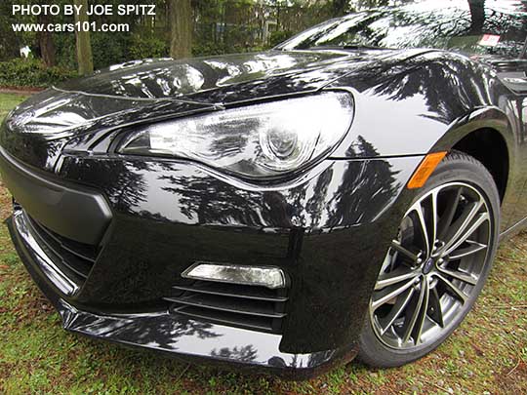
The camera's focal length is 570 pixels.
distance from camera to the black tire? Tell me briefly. 1.51m from the camera.
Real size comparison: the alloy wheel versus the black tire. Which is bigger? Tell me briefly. It'd be the black tire.
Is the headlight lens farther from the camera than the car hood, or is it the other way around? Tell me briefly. It's the car hood.
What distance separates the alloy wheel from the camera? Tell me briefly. Looks like 1.65m.
